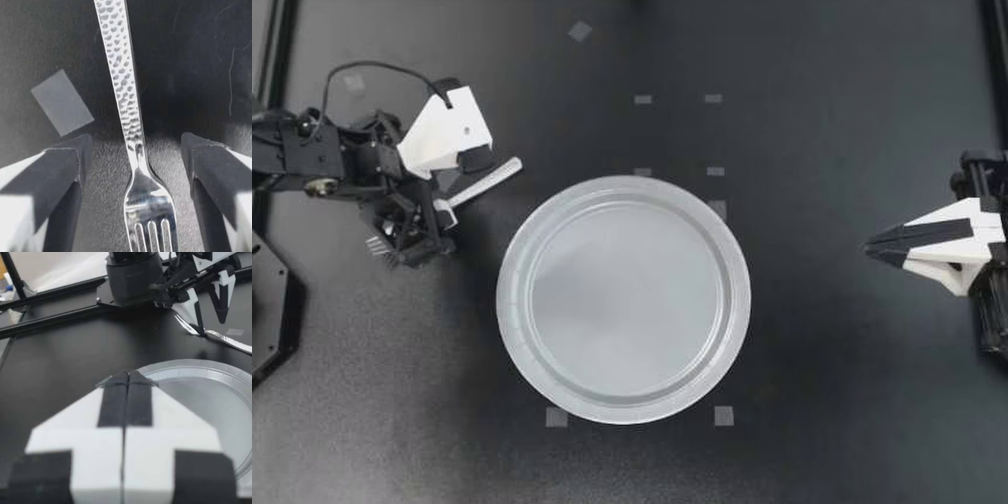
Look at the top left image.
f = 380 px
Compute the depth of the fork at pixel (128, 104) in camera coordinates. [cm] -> Depth: 17.1 centimeters.
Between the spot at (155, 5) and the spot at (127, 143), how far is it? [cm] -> Just about 6.3 centimeters.
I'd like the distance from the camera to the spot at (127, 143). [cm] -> The spot at (127, 143) sits about 17.7 centimeters away.
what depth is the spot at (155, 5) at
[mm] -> It's roughly 163 millimeters from the lens.
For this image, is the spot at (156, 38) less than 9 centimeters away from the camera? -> no
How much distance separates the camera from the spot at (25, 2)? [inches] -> Its depth is about 6.6 inches.
